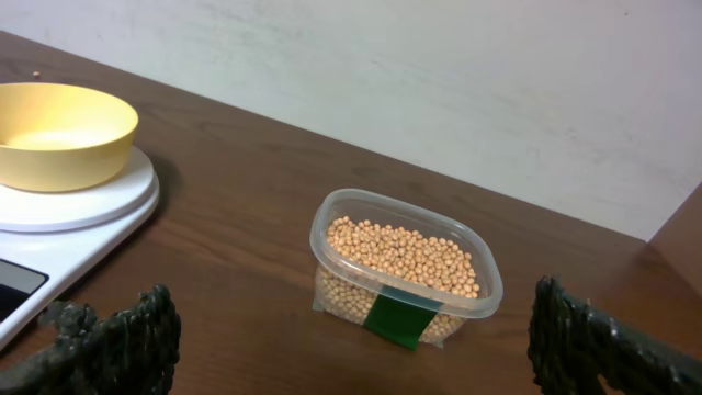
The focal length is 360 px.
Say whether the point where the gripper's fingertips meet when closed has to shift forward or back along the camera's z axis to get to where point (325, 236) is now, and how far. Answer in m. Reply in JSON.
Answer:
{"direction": "forward", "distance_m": 0.181}

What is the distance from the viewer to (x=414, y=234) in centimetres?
34.1

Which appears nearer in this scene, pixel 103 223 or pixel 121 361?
pixel 121 361

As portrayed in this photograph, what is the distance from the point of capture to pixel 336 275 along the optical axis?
26.5cm

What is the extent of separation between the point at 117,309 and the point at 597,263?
0.575 metres

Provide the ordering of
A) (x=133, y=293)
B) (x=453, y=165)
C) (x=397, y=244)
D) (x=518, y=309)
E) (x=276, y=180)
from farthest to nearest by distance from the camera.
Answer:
(x=453, y=165), (x=276, y=180), (x=518, y=309), (x=397, y=244), (x=133, y=293)

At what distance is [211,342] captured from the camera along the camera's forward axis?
0.826ft

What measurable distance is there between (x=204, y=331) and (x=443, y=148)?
47.8cm

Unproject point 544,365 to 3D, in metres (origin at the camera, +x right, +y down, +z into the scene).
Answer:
(0.047, 0.040, 0.084)

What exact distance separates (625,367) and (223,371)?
0.238 meters

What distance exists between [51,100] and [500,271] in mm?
494

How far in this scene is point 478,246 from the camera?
0.332 metres

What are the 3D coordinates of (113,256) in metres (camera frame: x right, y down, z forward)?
(-0.193, 0.050, 0.291)

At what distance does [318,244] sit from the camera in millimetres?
267

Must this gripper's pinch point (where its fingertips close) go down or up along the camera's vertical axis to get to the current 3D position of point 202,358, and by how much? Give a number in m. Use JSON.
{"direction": "down", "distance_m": 0.076}

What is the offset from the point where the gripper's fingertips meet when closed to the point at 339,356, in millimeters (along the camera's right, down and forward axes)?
(-6, 87, 175)

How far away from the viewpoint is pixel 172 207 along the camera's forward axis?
0.359 metres

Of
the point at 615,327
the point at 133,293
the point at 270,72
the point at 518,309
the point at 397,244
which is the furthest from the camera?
the point at 270,72

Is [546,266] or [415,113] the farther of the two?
[415,113]

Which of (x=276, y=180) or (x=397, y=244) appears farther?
(x=276, y=180)

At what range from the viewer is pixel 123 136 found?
28.0cm

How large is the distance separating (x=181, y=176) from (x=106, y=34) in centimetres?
35.1

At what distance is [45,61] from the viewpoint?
22.43 inches

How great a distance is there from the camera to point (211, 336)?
10.10 inches

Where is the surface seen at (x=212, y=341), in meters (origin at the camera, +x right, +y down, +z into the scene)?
(-0.097, 0.104, 0.253)

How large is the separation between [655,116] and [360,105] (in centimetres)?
46.2

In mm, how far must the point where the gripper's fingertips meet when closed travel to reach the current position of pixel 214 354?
192
